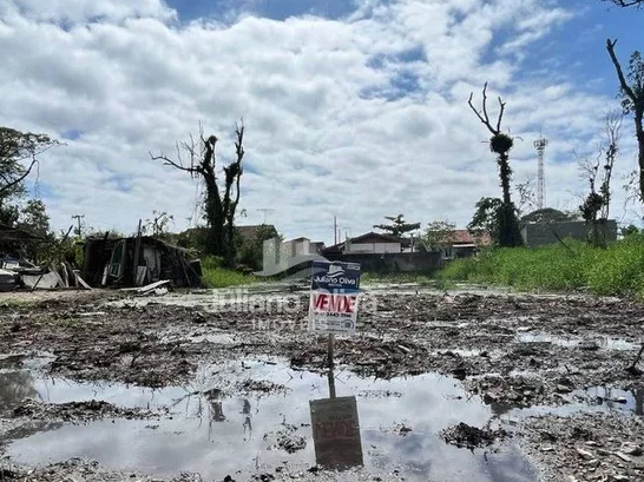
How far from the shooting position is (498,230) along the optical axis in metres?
35.0

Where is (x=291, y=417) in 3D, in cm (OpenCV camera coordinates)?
(-27, 154, 436)

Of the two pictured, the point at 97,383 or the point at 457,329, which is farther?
the point at 457,329

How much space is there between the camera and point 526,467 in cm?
327

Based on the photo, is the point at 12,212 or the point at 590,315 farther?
the point at 12,212

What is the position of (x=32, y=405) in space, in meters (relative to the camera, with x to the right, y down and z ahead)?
(-2.75, 1.57, 4.65)

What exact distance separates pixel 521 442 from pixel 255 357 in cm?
407

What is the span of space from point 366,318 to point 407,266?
22957 mm

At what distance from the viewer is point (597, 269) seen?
1699cm

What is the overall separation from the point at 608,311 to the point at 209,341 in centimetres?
845

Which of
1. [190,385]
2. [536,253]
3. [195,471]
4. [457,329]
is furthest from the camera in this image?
[536,253]

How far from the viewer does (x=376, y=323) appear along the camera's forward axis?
34.6ft

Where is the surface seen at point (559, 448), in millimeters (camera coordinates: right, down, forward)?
(1617, 1438, 3557)

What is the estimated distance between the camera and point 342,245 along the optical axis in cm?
4963

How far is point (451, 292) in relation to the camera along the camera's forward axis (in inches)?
748

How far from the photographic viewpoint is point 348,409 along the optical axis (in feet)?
15.0

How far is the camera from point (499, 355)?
6992 millimetres

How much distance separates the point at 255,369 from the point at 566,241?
80.4ft

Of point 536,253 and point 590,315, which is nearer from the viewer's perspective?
point 590,315

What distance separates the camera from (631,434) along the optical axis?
12.7 feet

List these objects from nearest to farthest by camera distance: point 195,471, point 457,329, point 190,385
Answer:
1. point 195,471
2. point 190,385
3. point 457,329

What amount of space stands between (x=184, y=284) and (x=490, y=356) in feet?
63.7

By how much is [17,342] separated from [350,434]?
6.97 meters
